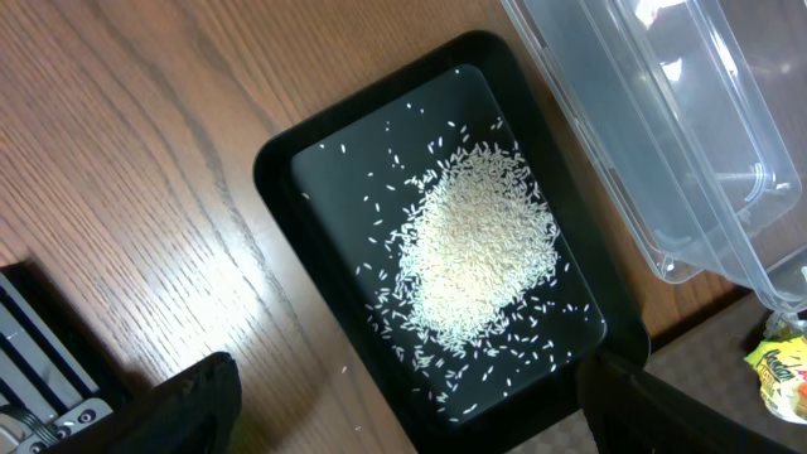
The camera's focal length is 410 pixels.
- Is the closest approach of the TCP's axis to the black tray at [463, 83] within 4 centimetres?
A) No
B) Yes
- A
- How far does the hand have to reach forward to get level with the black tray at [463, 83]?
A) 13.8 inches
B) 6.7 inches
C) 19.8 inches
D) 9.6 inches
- D
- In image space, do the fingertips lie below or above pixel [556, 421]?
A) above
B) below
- A
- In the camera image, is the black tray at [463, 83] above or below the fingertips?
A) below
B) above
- B
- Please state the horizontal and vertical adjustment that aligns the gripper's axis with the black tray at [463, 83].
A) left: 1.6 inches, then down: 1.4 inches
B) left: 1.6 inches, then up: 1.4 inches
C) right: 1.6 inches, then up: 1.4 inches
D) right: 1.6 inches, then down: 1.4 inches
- C
